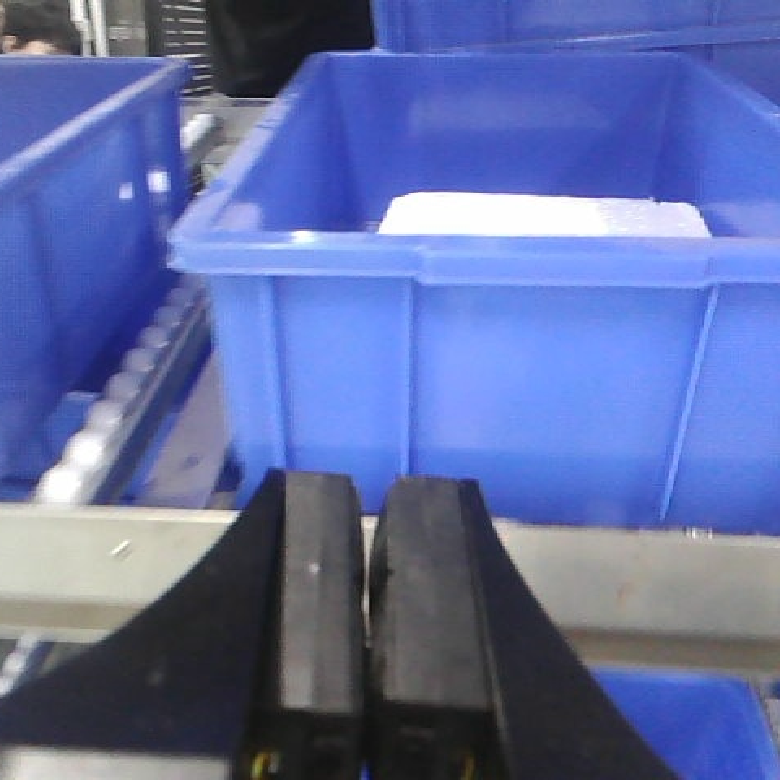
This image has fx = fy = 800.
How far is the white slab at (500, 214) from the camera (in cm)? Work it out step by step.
Physical span ~ 23.8 cm
Endpoints: (386, 212), (703, 219)
Span in the image = sqrt((703 - 386)**2 + (219 - 212)**2) = 317 px
Depth = focal length * physical span / span in the image = 800 * 23.8 / 317 = 60.1 cm
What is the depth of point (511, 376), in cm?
39.6
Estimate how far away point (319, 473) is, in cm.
11.7
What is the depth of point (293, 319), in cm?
39.4
